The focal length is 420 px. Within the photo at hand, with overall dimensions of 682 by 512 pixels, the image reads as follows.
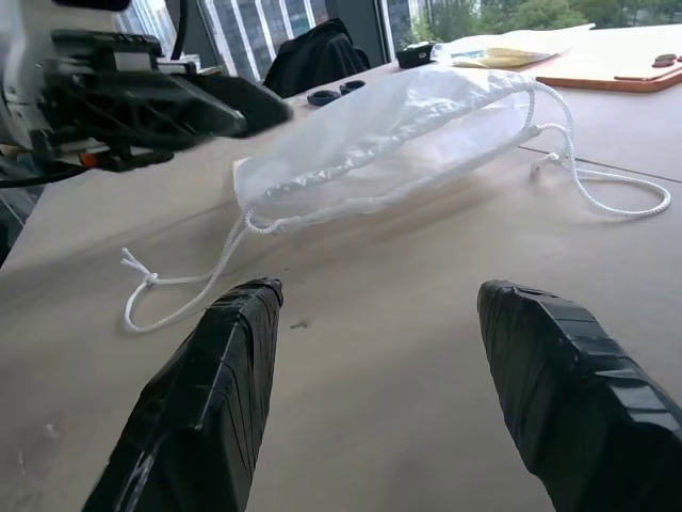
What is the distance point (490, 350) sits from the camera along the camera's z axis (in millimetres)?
94

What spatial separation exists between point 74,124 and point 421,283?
16.4 cm

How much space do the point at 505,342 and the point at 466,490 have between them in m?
0.034

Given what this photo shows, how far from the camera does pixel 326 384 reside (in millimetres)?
144

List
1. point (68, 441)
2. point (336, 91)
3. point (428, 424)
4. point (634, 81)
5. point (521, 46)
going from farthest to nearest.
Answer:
1. point (336, 91)
2. point (521, 46)
3. point (634, 81)
4. point (68, 441)
5. point (428, 424)

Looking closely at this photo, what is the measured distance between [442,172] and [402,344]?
12.2cm

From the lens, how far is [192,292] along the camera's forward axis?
0.230m

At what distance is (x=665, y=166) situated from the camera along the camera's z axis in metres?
0.217

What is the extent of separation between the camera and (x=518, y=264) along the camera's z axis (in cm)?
17.9

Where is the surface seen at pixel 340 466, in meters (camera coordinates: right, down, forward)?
(0.001, 0.056, 0.112)

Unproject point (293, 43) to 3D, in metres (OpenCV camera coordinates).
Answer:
(-0.088, -0.440, 0.863)

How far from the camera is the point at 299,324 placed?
7.12 inches

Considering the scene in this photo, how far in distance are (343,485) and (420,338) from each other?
2.41 inches

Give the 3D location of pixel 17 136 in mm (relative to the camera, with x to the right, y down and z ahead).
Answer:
(-143, -54, 187)

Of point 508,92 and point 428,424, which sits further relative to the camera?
point 508,92

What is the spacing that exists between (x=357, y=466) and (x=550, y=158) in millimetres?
211

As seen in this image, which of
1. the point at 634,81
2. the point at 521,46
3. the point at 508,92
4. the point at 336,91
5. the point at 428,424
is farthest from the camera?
the point at 336,91

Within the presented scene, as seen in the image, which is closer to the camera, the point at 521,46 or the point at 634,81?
the point at 634,81

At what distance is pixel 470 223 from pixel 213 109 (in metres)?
0.134

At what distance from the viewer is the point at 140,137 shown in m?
0.174

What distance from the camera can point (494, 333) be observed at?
0.298 ft

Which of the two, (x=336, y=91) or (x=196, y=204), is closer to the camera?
(x=196, y=204)

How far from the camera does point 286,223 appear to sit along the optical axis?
23.5cm
